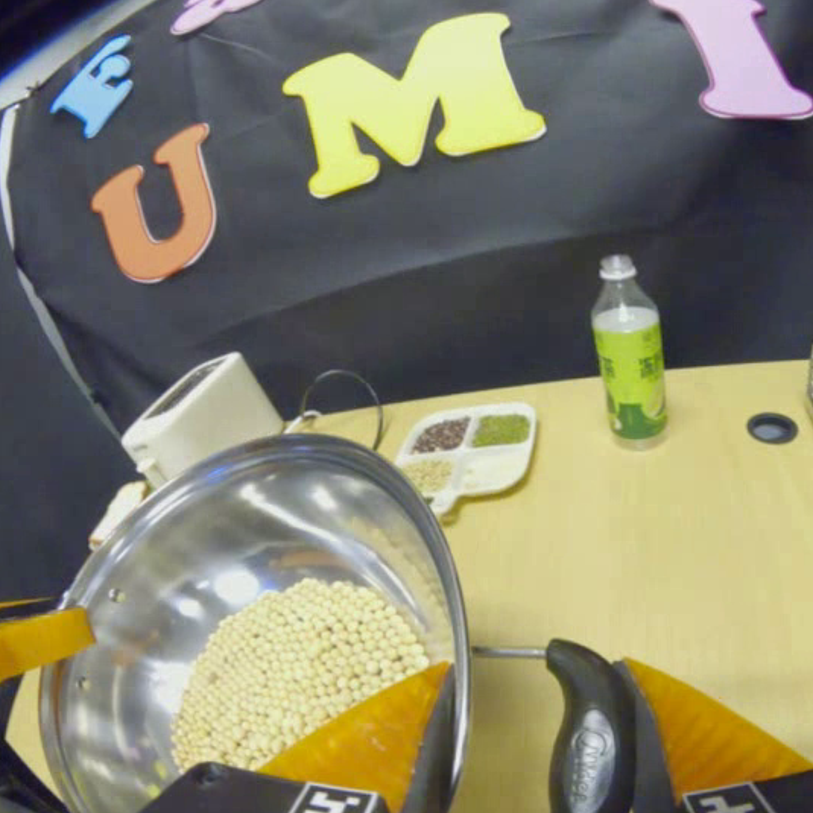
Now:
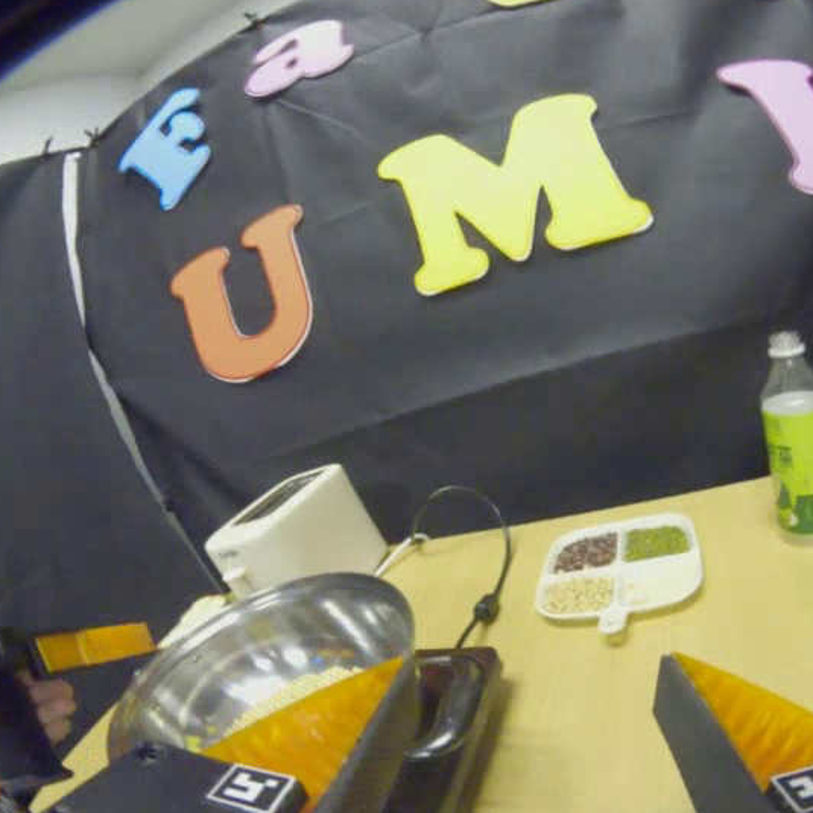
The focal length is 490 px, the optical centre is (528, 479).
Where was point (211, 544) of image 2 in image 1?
[128, 438]
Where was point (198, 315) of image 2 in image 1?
[115, 226]
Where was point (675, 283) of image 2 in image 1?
[559, 189]
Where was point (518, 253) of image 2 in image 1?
[408, 158]
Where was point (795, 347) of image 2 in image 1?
[627, 270]
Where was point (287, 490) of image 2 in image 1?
[195, 378]
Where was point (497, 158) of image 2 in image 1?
[398, 72]
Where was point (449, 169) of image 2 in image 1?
[350, 83]
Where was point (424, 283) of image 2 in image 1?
[318, 187]
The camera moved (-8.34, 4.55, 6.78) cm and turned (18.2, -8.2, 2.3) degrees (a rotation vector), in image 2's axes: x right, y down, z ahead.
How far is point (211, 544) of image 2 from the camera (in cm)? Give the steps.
Match in image 1: (128, 438)
Lens distortion: too large to triangulate
Depth ~ 46.8 cm
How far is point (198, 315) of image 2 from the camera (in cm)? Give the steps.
Match in image 1: (115, 226)
Lens distortion: too large to triangulate
Depth ~ 69.1 cm
